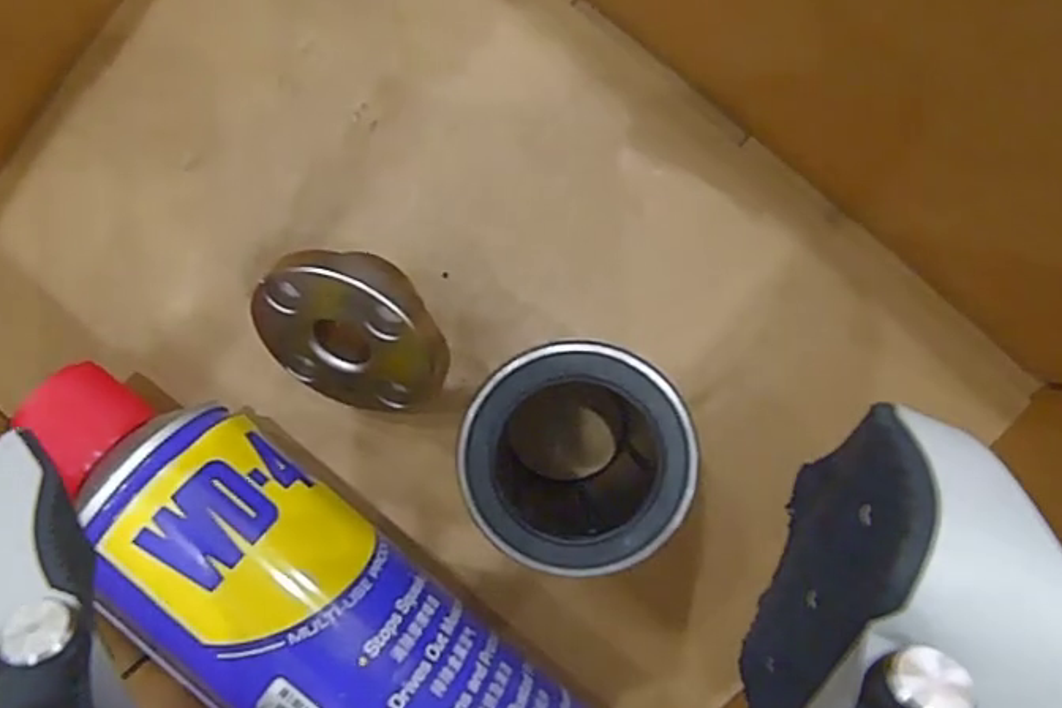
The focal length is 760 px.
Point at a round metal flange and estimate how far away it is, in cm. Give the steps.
Position in the image: (353, 329)
Edges: (274, 267), (440, 393)
Size in the image = √((440 - 274)² + (393 - 267)²) = 208 px
Real size ≈ 5.7 cm
Distance = focal length · real size / size in the image = 760 · 5.7 / 208 = 20.8 cm
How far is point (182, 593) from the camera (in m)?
0.181
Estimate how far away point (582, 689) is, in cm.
23.8
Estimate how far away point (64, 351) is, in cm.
24.8
